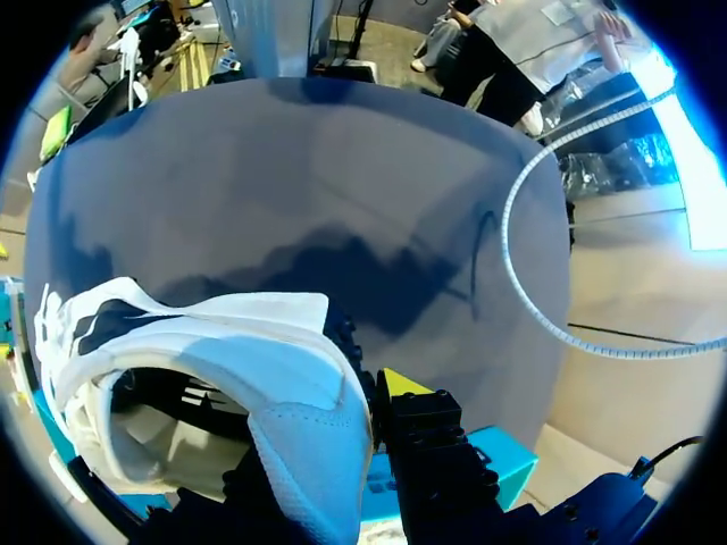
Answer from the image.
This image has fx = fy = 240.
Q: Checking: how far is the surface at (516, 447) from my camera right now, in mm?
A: It's roughly 283 millimetres from the lens.
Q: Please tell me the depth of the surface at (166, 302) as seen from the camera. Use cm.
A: I'd say 26.6 centimetres.
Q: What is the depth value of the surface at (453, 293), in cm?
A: 35.0 centimetres or so.
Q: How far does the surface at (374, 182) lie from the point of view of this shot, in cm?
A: The depth is 32.5 centimetres.
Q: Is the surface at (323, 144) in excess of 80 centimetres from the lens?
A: no
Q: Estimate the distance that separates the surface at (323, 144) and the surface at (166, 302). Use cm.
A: Just about 32.9 centimetres.
